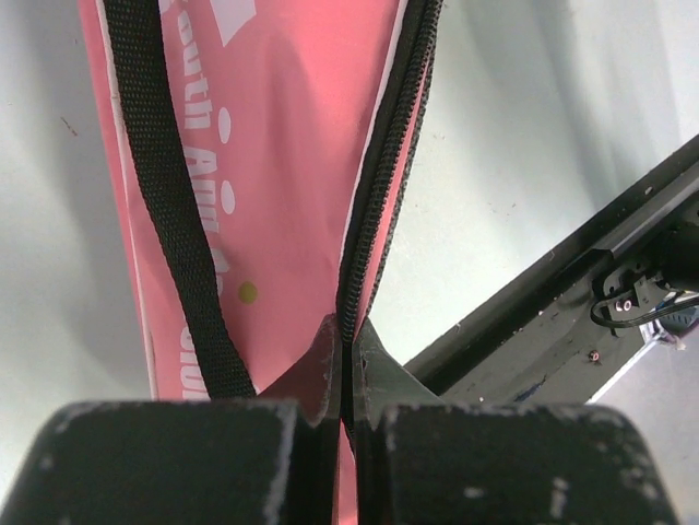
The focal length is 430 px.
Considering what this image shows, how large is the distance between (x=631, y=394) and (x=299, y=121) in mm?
464

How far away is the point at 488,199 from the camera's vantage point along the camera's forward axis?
329mm

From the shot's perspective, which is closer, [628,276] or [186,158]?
[186,158]

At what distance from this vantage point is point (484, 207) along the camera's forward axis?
328 millimetres

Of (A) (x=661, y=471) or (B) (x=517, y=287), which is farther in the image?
(A) (x=661, y=471)

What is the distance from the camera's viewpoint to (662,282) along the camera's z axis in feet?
1.345

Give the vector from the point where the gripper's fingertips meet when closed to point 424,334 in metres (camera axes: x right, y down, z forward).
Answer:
(0.054, 0.032, 0.173)

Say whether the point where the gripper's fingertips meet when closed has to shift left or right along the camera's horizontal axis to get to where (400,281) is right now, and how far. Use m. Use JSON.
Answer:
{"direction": "right", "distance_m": 0.034}

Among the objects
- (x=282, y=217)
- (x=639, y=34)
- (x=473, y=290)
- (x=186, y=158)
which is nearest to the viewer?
(x=282, y=217)

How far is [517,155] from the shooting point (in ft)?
1.095

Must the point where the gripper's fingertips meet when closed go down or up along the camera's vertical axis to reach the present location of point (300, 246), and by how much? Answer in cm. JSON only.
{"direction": "up", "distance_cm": 2.6}

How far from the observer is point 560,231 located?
36.8 centimetres

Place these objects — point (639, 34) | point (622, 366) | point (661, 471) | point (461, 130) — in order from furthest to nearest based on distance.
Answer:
1. point (661, 471)
2. point (622, 366)
3. point (639, 34)
4. point (461, 130)

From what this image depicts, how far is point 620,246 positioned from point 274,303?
1.142 ft

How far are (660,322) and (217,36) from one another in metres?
0.486

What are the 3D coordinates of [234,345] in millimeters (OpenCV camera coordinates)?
(-59, 37, 206)

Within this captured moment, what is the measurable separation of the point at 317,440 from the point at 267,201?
0.473 feet

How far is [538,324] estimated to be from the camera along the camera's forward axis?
0.371 metres

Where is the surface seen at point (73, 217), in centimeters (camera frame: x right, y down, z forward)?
(-14.6, -2.7, 21.9)

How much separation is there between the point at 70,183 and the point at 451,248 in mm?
244

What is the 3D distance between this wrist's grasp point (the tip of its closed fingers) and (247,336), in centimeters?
7.1

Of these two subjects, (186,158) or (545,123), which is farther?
(545,123)

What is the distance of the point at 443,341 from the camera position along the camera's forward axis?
337 millimetres

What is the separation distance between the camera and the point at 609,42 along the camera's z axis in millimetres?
356

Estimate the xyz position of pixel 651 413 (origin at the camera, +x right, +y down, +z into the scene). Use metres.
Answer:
(0.325, 0.159, 0.467)

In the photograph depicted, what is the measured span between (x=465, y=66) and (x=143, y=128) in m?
0.222

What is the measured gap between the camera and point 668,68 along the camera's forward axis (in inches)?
15.48
